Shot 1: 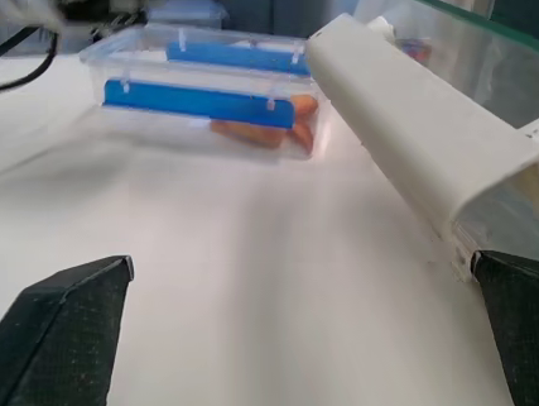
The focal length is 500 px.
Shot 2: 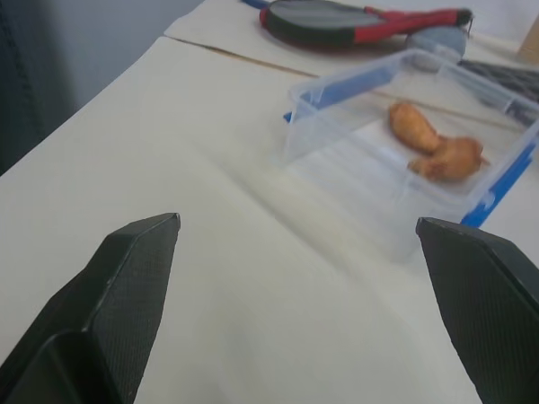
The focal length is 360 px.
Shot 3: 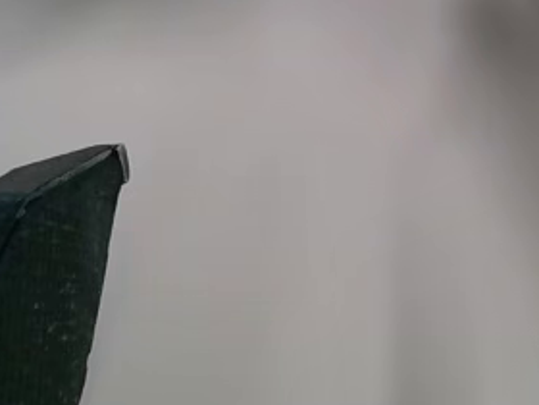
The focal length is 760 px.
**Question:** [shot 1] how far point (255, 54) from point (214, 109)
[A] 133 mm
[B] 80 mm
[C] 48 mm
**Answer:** A

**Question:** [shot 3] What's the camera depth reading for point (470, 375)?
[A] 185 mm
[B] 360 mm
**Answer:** A

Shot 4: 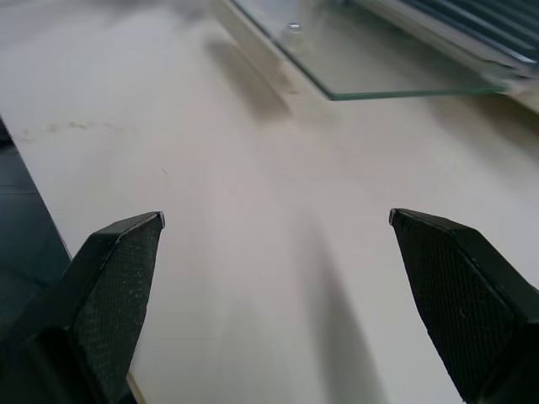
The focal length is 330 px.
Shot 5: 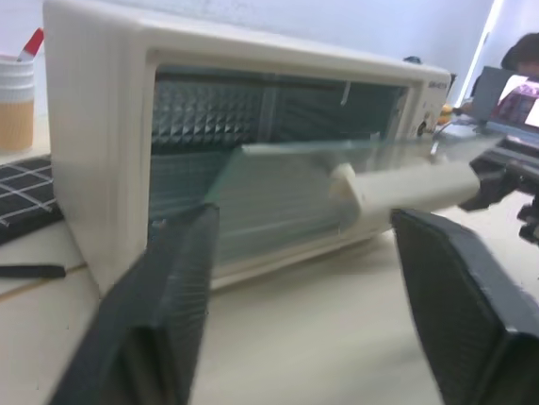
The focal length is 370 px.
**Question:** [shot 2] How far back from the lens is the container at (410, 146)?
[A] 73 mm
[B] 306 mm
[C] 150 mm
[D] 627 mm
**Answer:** B

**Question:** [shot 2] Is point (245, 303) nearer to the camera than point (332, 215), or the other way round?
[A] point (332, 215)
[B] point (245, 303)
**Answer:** B

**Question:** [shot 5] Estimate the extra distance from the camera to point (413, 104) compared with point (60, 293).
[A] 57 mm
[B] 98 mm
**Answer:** A

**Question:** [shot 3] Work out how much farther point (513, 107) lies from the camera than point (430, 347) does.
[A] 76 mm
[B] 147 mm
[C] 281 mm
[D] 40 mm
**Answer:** A

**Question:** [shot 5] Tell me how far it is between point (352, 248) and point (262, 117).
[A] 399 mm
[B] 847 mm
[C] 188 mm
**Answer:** C

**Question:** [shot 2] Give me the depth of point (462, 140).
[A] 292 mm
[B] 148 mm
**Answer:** A

